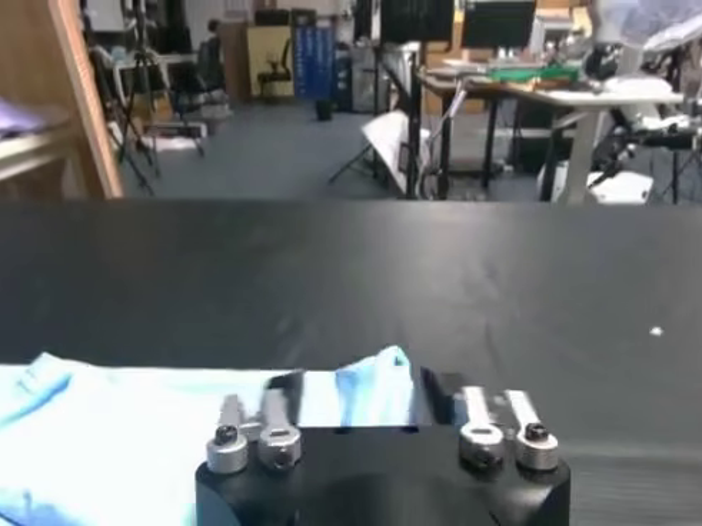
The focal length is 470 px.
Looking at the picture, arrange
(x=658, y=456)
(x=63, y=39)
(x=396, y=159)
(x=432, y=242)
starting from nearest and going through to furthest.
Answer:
(x=658, y=456)
(x=432, y=242)
(x=63, y=39)
(x=396, y=159)

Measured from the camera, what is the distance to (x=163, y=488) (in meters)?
0.216

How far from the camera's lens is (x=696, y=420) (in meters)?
0.238

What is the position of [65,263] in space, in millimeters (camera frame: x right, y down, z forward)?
(-253, 1, 409)

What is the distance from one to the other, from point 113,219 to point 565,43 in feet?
9.328

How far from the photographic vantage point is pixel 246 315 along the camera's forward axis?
332 millimetres

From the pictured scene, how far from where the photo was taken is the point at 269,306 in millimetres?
341

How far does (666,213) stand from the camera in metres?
0.490

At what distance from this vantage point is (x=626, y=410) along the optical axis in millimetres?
245

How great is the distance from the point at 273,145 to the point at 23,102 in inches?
130.90

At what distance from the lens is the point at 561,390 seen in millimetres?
258

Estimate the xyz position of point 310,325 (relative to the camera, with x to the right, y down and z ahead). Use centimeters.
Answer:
(-2.7, 4.2, 32.0)

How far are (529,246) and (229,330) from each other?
0.273 meters

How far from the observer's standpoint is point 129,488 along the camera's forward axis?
8.04 inches

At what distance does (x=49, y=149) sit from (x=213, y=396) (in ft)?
3.340

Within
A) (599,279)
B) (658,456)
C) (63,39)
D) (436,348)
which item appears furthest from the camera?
(63,39)

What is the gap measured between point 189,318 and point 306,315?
0.083 metres

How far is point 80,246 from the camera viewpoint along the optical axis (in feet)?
1.444

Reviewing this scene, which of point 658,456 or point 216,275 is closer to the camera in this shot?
point 658,456

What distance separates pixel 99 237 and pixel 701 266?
0.540 m

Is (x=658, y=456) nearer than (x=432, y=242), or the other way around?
(x=658, y=456)

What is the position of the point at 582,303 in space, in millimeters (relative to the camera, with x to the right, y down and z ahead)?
(166, 29, 338)

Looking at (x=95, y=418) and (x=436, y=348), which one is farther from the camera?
(x=436, y=348)
